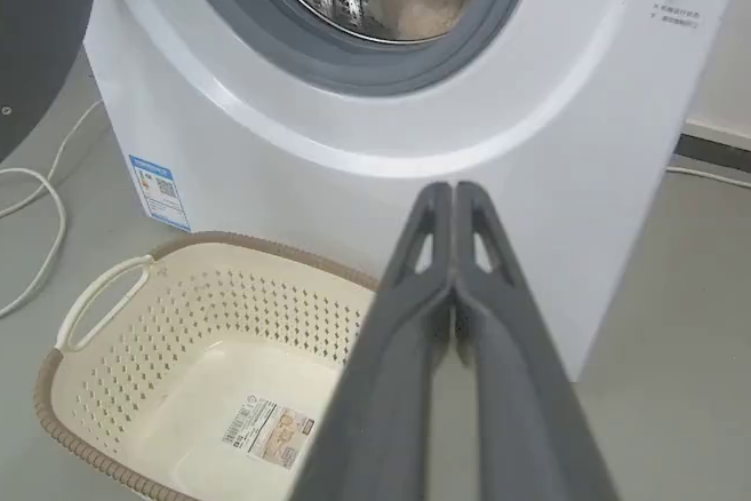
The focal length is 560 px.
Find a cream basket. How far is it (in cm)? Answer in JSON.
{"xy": [185, 390], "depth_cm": 61.6}
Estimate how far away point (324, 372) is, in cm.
63.8
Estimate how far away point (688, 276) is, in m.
0.796
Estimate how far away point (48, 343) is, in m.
0.655
